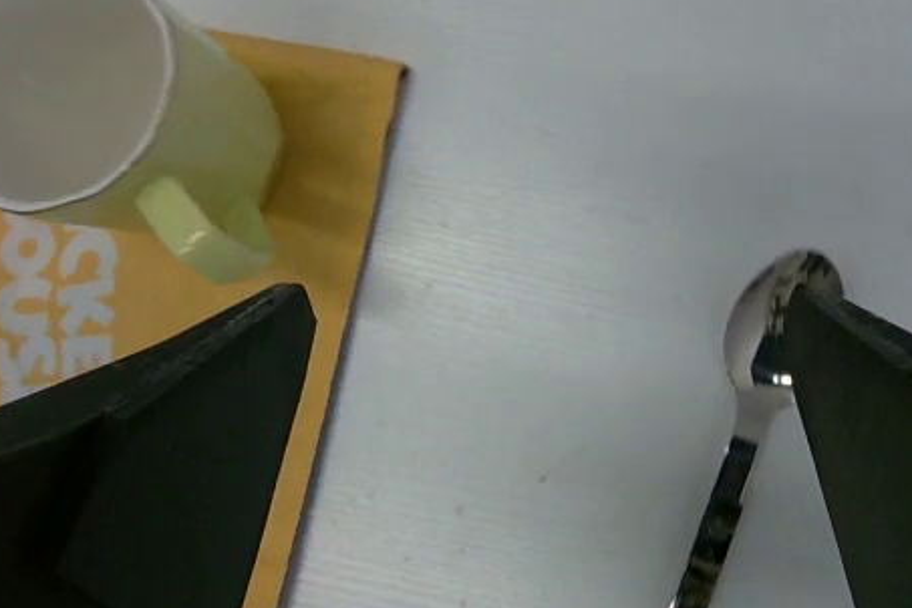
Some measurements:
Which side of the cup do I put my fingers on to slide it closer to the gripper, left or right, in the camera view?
Left.
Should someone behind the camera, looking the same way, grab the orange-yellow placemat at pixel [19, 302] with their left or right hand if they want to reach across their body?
Right.
